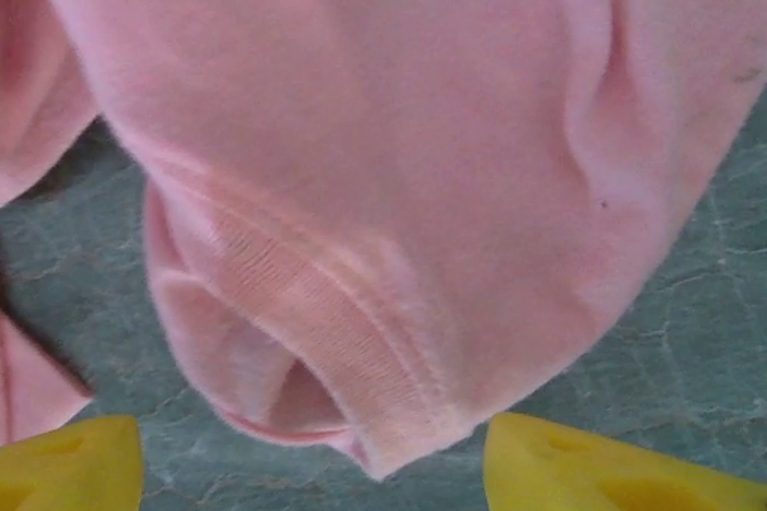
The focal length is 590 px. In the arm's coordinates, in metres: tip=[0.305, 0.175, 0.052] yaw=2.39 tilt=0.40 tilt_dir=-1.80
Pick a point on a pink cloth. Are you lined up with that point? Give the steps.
Pink cloth: pixel (429, 105)
Where the gripper would land: (327, 406)
Error right in the image ≈ 0.017 m
Error up in the image ≈ 0.053 m
Image right, in the arm's axes = (cos(yaw), sin(yaw)) = (cos(2.39), sin(2.39)) = (-0.731, 0.683)
Image up, in the arm's axes = (-sin(yaw), cos(yaw)) = (-0.683, -0.731)
Move = error right × image right + error up × image up = 0.017 × (-0.731, 0.683) + 0.053 × (-0.683, -0.731) = (-0.049, -0.027) m
New position = tip + move = (0.305, 0.175) + (-0.049, -0.027) = (0.256, 0.148) m
Distance to move = √((-0.049)² + (-0.027)²) = 0.056 m
Lined up (within 0.02 m)? 0.056 ≥ 0.02, so no
